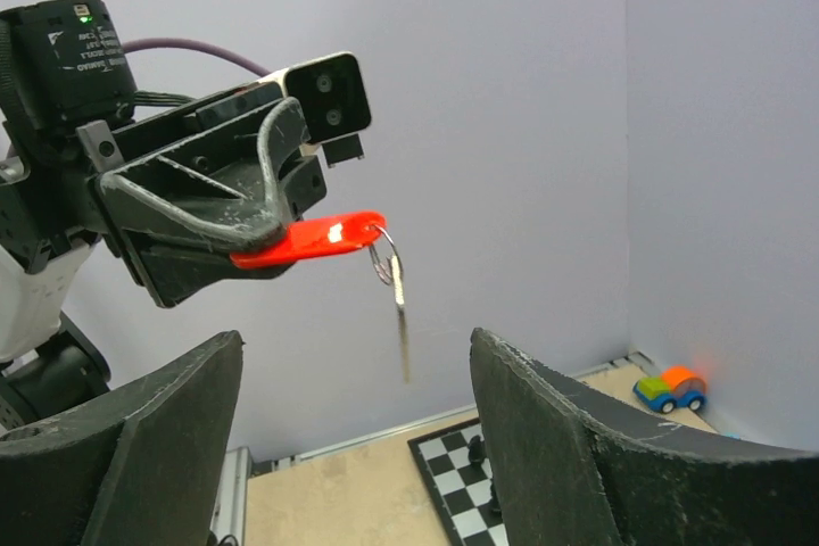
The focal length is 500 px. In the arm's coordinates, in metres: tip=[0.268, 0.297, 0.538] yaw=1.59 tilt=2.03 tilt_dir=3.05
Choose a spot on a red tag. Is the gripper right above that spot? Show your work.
Red tag: at (319, 238)
Going straight down, the gripper lands at: (350, 367)
Offset right in the image ≈ 0.000 m
Offset up in the image ≈ 0.005 m
Image right, in the arm's axes = (cos(yaw), sin(yaw)) = (cos(1.59), sin(1.59)) = (-0.019, 1.000)
Image up, in the arm's axes = (-sin(yaw), cos(yaw)) = (-1.000, -0.019)
Move = offset right · image right + offset up · image up = 0.000 · (-0.019, 1.000) + 0.005 · (-1.000, -0.019) = (-0.005, 0.000) m
New position = tip + move = (0.268, 0.297) + (-0.005, 0.000) = (0.263, 0.297) m
Distance to move = √((-0.005)² + 0.000²) = 0.005 m
Lined up (within 0.02 m)? 0.005 < 0.02, so yes
